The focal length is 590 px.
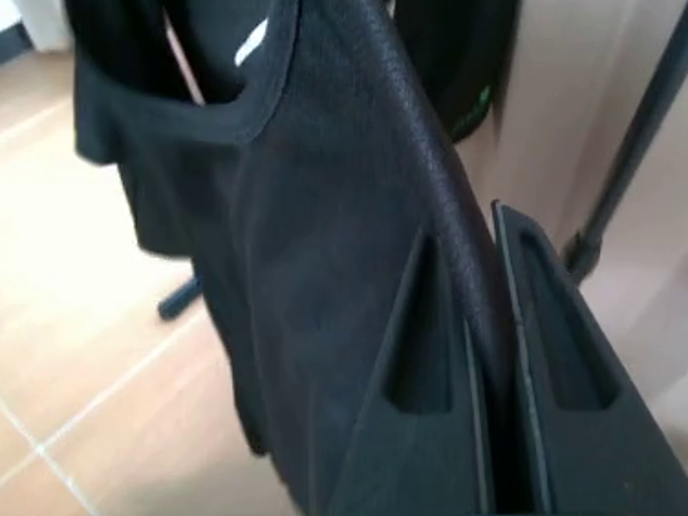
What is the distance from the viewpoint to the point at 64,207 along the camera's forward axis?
161.0 centimetres

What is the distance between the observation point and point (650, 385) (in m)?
0.971

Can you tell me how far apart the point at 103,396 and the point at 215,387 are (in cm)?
23.3

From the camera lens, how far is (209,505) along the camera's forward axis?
3.952 ft

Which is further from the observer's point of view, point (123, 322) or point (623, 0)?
point (123, 322)

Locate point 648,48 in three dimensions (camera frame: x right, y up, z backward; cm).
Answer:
(32.4, 22.5, -58.3)

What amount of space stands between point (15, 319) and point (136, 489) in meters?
0.505

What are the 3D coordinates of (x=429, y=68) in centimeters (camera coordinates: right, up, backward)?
(10.2, 22.4, -68.6)

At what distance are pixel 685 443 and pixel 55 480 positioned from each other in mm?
1227

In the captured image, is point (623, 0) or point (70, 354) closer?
point (623, 0)

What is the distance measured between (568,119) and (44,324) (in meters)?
1.232

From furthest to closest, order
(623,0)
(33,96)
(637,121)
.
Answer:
(33,96) → (623,0) → (637,121)

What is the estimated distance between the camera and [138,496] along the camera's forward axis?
4.025 feet

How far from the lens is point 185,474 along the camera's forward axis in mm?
1238

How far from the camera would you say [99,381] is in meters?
1.356

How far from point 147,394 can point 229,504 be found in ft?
0.990

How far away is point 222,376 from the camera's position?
134.1cm

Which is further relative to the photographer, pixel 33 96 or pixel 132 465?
pixel 33 96

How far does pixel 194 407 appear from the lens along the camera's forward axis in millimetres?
1309

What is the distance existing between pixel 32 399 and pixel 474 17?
1.200m

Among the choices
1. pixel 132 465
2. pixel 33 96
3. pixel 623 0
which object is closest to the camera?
pixel 623 0

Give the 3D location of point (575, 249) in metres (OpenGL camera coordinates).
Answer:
(0.211, 0.007, -0.513)

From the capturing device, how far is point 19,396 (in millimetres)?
1349
